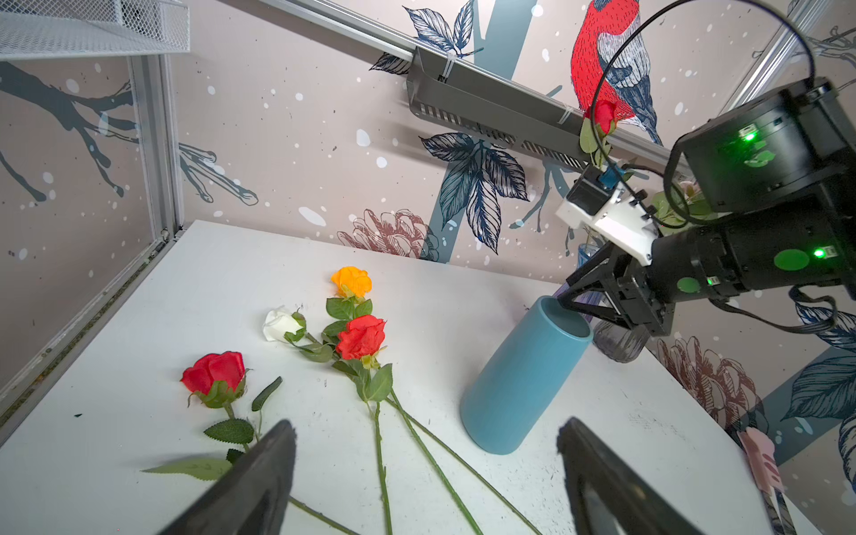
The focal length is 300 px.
To push the white rose located at (x=281, y=324) away from the blue vase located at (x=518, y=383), which side of the white rose located at (x=281, y=324) does my hand go on, left or right, from the camera's view?

right

To move the view from the blue vase over to the red rose located at (x=361, y=339), should the frame pan right or left?

left

